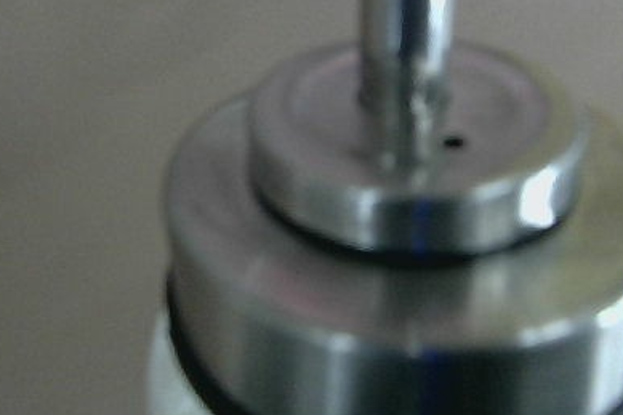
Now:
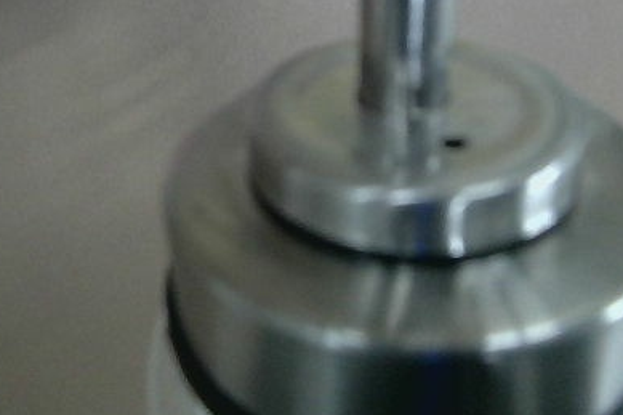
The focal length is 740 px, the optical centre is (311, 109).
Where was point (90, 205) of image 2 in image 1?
[142, 16]
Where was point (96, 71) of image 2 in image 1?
out of view
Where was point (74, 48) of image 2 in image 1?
out of view
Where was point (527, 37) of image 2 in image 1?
out of view
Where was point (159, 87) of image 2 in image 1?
out of view
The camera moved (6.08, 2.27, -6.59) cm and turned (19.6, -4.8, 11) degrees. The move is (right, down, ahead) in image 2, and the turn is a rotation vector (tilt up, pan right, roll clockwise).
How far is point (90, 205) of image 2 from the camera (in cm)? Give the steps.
Same point in image 1: (142, 16)
Lens distortion: small
With the camera's turn undone = (142, 16) rotated by (-19.6, 4.8, -11) degrees = (213, 299)
Parallax in x = 213 - 90 = 123 px
Pixels from centre = 213 - 311 = -98 px
Depth = (focal length × move right - pixels from centre × move ahead) / parallax = (740 × 6.08 - (-98) × (-6.59)) / 123 = (4499.2 - 645.82) / 123 = 3853.38 / 123 = 31.3 cm
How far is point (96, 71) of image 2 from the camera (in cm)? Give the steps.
Same point in image 1: out of view, so can't triangulate
Depth ≈ 30.6 cm
